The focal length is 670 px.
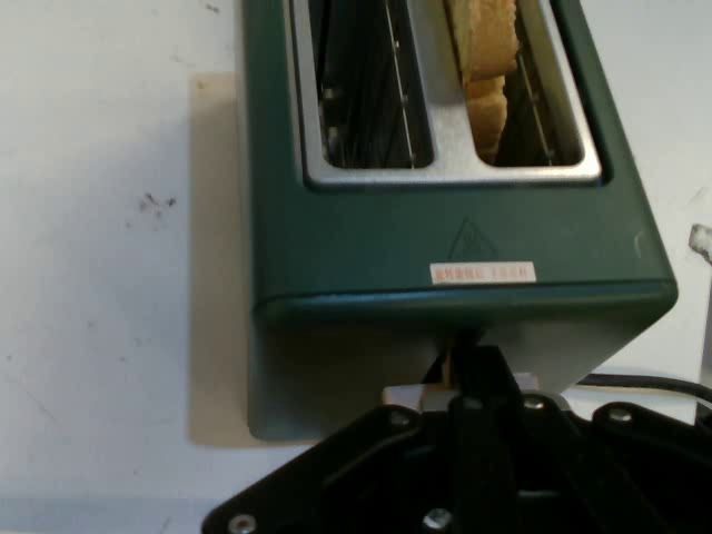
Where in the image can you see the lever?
[428, 396]

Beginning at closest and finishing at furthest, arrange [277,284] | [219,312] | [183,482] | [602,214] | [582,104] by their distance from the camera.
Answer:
[277,284] < [602,214] < [582,104] < [183,482] < [219,312]

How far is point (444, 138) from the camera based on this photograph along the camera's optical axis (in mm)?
209

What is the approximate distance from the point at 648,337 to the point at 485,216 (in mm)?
217

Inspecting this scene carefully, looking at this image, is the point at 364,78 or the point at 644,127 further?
the point at 644,127

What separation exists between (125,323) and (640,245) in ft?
0.801

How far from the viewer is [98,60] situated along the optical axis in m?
0.410

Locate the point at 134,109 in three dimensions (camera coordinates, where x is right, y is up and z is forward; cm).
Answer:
(-13.0, 9.2, 39.7)

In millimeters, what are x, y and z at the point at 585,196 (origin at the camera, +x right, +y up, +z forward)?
(69, 21, 205)

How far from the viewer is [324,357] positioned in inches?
7.97

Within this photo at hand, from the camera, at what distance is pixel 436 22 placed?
0.755 ft

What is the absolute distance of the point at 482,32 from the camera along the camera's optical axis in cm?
19.9

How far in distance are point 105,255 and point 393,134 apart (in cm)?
18.2

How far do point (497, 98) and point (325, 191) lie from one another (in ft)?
0.224

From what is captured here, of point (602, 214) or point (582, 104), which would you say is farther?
point (582, 104)

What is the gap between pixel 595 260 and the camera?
0.195 meters

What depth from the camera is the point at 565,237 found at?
0.648ft

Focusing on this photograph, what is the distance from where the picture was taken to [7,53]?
0.403 meters
